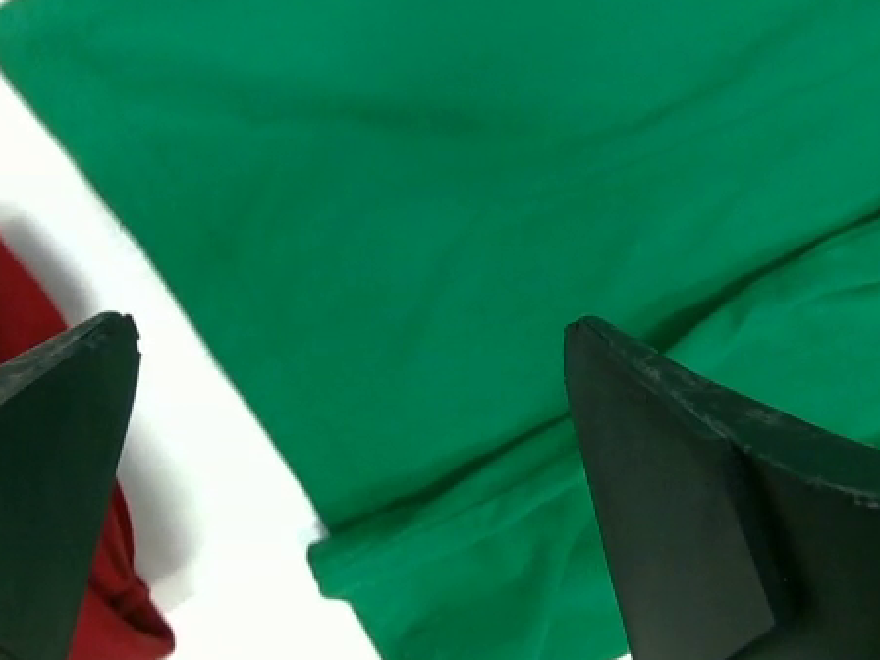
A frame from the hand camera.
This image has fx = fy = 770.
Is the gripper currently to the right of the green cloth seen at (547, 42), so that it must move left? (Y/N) N
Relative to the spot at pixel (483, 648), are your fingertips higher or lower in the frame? higher
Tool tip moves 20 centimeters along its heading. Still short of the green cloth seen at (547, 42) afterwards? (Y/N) N
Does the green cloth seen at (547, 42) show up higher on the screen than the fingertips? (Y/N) Y
